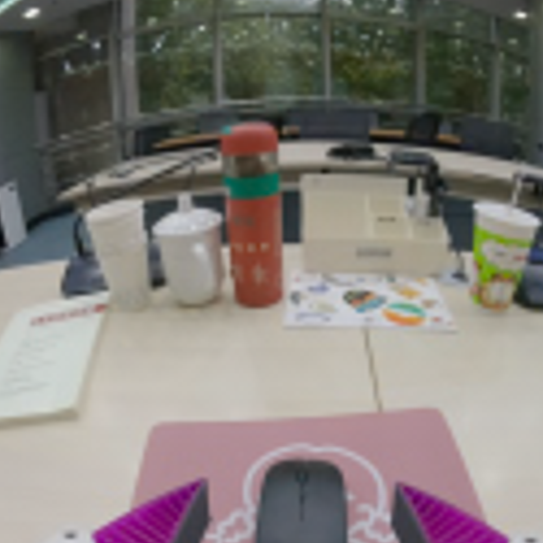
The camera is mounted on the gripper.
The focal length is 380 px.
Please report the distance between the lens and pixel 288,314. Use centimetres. approximately 46.4 cm
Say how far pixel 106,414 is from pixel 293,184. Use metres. approximately 1.371 m
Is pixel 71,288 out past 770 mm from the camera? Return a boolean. false
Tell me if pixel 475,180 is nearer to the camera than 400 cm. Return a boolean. true
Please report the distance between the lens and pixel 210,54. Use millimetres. approximately 4431 mm
